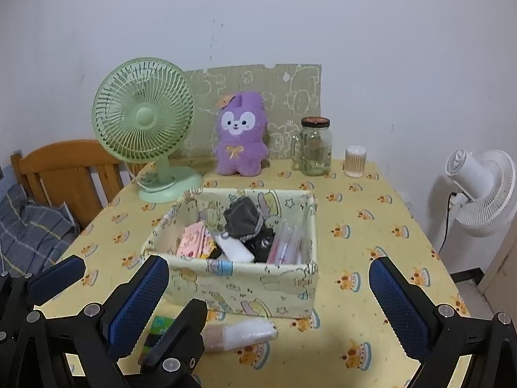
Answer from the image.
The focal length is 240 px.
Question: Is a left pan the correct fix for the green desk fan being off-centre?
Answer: yes

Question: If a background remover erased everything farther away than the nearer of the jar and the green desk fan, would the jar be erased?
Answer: yes

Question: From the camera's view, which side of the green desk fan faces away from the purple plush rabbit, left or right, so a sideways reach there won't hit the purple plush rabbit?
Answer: left

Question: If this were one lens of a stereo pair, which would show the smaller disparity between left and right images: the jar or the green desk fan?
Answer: the jar

